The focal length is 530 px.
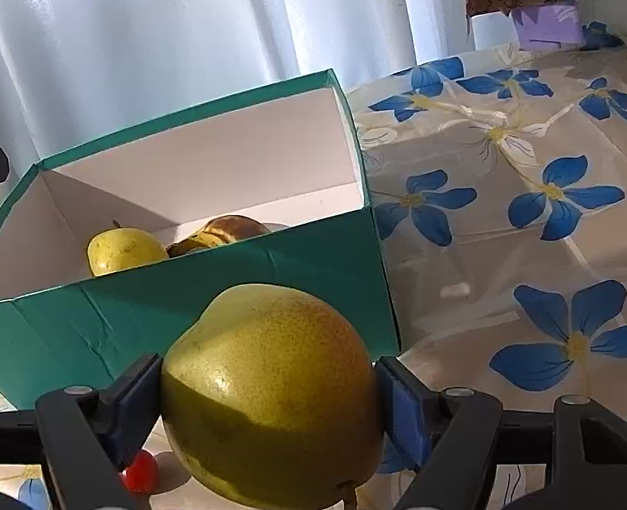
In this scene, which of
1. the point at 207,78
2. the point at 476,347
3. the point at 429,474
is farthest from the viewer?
the point at 207,78

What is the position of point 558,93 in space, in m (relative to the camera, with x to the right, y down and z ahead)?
(0.263, -0.168, 0.505)

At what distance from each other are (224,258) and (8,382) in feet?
0.657

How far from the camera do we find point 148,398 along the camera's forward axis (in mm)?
112

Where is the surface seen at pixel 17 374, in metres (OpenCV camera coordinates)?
(-0.199, 0.083, 0.315)

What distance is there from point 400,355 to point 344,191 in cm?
19.5

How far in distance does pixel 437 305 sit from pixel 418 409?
24.9cm

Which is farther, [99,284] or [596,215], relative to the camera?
[596,215]

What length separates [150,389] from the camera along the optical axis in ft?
0.375

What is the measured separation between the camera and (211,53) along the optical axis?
23.95 inches

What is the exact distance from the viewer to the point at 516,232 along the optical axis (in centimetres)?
37.4

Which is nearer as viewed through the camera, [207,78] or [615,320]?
[615,320]

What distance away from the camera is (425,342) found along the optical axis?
31.9cm

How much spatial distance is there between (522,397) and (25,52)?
595mm

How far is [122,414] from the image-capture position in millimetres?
94

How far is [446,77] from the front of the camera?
0.586 meters

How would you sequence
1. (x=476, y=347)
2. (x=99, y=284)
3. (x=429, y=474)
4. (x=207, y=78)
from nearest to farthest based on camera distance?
(x=429, y=474), (x=99, y=284), (x=476, y=347), (x=207, y=78)

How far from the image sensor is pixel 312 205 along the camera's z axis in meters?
0.467

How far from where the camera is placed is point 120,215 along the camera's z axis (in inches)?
19.12

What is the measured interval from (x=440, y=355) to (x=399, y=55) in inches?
18.53

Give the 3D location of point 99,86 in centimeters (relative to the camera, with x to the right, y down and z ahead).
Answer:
(-25.5, -20.3, 58.2)

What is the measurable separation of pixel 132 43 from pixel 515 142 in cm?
44.0

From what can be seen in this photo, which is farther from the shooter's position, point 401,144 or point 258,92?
point 401,144
